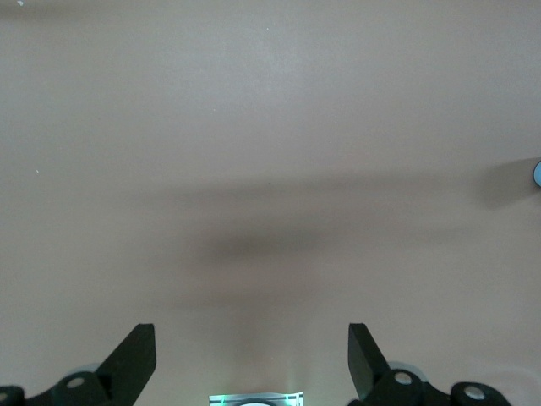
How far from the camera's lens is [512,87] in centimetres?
52.8

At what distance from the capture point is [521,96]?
53.2cm

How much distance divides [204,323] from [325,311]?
0.23 m

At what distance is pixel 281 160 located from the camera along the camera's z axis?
21.49 inches

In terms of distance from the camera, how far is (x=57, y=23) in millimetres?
480

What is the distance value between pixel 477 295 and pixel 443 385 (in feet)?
0.70

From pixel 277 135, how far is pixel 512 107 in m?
0.39

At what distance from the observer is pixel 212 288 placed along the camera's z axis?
0.60 meters

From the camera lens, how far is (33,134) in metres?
0.52

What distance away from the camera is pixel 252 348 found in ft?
2.11

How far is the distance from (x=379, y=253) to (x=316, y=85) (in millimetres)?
316

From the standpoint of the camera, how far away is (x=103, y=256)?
0.58 m

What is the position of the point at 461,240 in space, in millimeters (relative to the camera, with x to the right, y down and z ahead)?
(345, 62, 597)

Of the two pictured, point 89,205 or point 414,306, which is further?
point 414,306

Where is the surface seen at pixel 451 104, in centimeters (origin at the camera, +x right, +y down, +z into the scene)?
(29.2, -16.7, 53.2)

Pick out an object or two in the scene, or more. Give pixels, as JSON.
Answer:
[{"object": "blue cup", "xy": [538, 173]}]

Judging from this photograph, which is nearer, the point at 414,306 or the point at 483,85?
the point at 483,85
